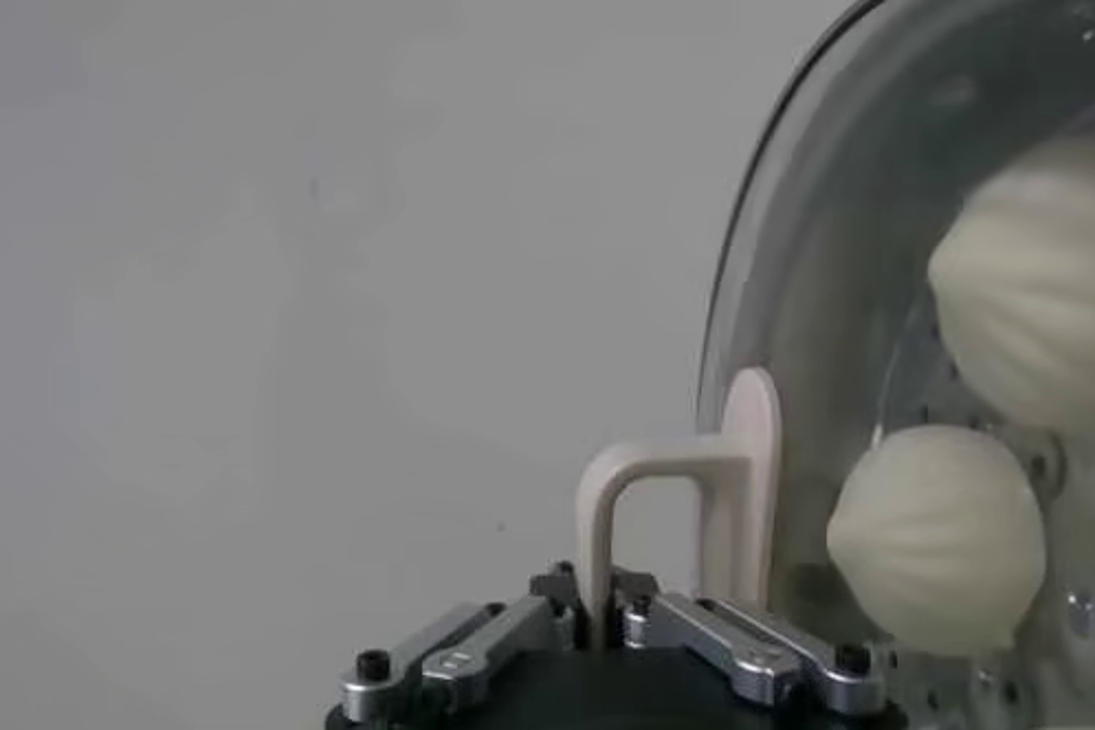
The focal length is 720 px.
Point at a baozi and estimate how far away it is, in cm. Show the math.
Position in the image: (937, 522)
Edges: (935, 427), (935, 651)
Apparent span = 651 - 427 = 224 px
True span ≈ 7.3 cm
Distance = focal length · true span / apparent span = 720 · 7.3 / 224 = 23.5 cm
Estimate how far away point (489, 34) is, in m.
0.470
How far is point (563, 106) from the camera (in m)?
0.479
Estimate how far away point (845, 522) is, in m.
0.251
